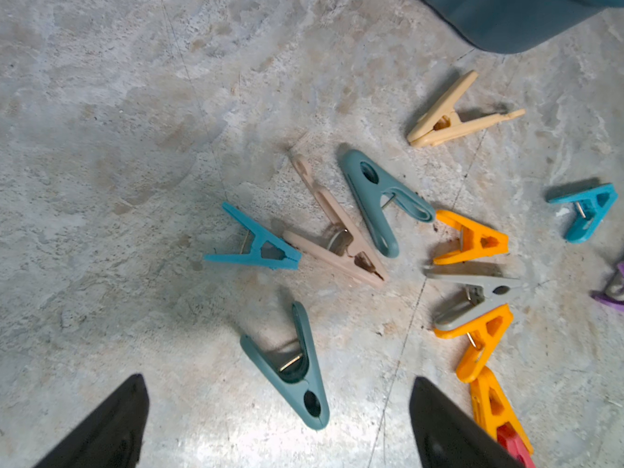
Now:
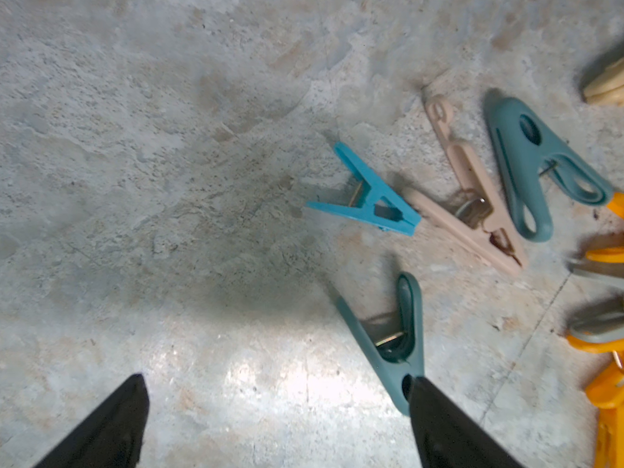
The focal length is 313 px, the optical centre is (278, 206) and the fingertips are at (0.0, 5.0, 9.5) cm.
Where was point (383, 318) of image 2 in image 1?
[288, 345]
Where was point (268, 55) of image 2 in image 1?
[156, 136]
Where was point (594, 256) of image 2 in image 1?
[438, 261]
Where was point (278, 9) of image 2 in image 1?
[161, 98]
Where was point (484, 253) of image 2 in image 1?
[353, 274]
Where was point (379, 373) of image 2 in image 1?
[285, 396]
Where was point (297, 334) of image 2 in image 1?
[211, 377]
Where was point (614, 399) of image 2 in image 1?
[473, 372]
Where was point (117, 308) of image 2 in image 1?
[27, 390]
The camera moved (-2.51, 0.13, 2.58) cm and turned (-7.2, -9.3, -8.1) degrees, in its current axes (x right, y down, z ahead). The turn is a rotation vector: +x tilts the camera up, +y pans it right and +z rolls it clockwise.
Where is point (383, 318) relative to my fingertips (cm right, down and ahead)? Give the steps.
Same point in image 1: (288, 345)
Lens distortion: small
Without the rotation = (288, 345) rotated by (7.2, 9.3, 8.1) degrees = (321, 305)
Parallax in x = 321 - 383 = -62 px
Pixels from centre = 321 - 278 = 43 px
Depth = (focal length × move right - pixels from centre × move ahead) / parallax = (313 × (-2.51) - 43 × 2.58) / (-62) = (-785.63 - 110.94) / (-62) = -896.57 / (-62) = 14.5 cm
Right of the camera ≈ 4.9 cm
Down from the camera ≈ 4.9 cm
From the fingertips = (right, down, depth) - fingertips = (4.9, 4.9, 14.5) - (0.0, 5.0, 9.5) = (4.9, -0.1, 5.0) cm
Between the fingers? no
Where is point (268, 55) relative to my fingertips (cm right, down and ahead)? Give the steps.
Same point in image 1: (156, 136)
Lens distortion: small
Without the rotation = (156, 136) rotated by (7.2, 9.3, 8.1) degrees = (221, 85)
Parallax in x = 221 - 268 = -47 px
Pixels from centre = 221 - 278 = -57 px
Depth = (focal length × move right - pixels from centre × move ahead) / parallax = (313 × (-2.51) - (-57) × 2.58) / (-47) = (-785.63 - (-147.06)) / (-47) = -638.57 / (-47) = 13.6 cm
Right of the camera ≈ -0.4 cm
Down from the camera ≈ -6.2 cm
From the fingertips = (right, down, depth) - fingertips = (-0.4, -6.2, 13.6) - (0.0, 5.0, 9.5) = (-0.4, -11.2, 4.1) cm
Between the fingers? no
